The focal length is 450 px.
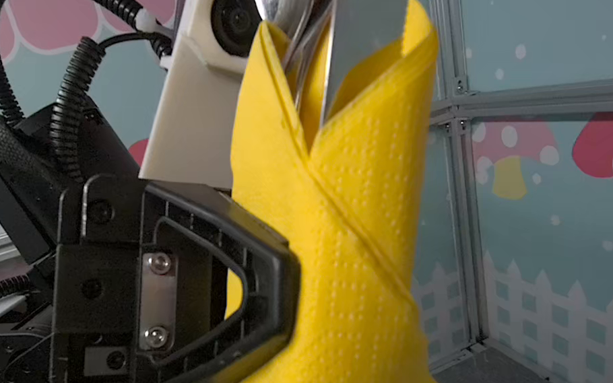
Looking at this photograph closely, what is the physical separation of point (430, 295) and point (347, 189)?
847mm

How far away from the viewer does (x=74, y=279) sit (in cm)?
13.6

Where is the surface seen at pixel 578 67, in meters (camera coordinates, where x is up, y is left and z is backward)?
(0.143, -0.345, -0.623)

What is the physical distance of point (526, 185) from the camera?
74.0cm

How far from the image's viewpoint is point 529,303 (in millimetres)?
779

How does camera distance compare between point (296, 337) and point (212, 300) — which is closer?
point (296, 337)

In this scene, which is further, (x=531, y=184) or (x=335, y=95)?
(x=531, y=184)

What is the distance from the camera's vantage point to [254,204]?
111 mm

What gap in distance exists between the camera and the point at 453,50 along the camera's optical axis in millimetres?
794

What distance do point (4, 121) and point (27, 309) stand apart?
0.120 m

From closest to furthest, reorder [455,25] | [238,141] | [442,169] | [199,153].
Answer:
[238,141] → [199,153] → [455,25] → [442,169]

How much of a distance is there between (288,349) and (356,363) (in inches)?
0.54

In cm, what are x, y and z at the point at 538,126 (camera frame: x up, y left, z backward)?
(8.3, -33.7, -70.0)

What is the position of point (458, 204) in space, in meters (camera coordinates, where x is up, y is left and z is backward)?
(-0.027, -0.276, -0.853)

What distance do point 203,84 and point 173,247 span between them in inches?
2.33

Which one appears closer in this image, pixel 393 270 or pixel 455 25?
pixel 393 270

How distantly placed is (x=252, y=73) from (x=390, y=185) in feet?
0.182

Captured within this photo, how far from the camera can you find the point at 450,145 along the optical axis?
83.8 centimetres

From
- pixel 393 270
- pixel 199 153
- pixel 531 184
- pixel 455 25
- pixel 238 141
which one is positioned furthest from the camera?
pixel 455 25

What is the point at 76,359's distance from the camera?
0.456 ft

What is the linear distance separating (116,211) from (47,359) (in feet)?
0.443

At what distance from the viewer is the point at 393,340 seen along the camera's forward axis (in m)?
0.080

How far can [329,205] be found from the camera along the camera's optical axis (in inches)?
3.22
